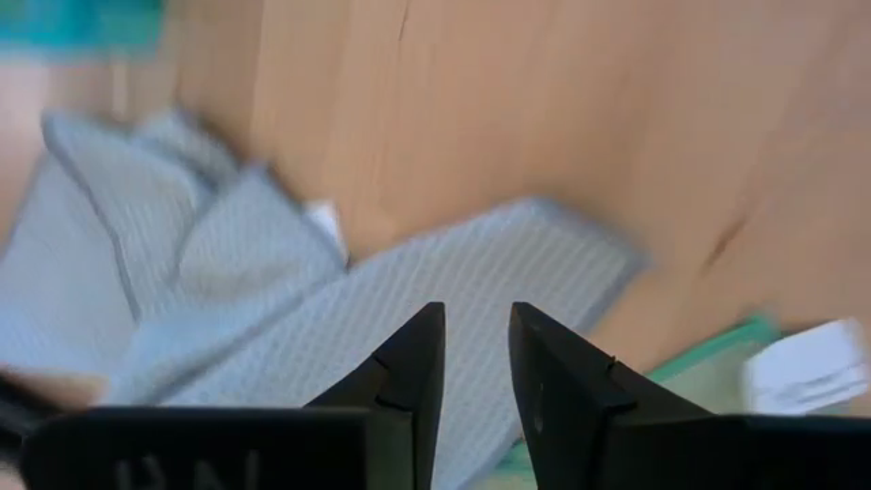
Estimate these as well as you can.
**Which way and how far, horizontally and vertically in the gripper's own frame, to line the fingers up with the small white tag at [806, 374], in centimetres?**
right: 14.9 cm, down: 6.1 cm

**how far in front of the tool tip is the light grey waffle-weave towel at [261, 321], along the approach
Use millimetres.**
approximately 115 mm

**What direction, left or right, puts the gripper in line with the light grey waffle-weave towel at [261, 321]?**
left

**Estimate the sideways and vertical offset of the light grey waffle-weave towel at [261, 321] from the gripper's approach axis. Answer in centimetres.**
left: 10.8 cm, down: 6.4 cm

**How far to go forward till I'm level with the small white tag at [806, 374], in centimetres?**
approximately 6.3 cm

